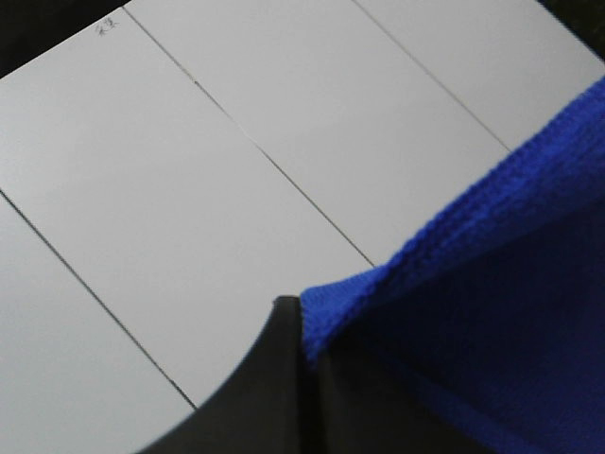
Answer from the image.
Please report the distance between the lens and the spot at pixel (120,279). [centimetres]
About 74.7cm.
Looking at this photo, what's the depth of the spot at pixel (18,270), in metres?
About 0.720m.
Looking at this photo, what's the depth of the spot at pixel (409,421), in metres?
About 0.066m.
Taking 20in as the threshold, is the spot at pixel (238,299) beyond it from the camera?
Yes.
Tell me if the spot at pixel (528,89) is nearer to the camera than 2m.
Yes.
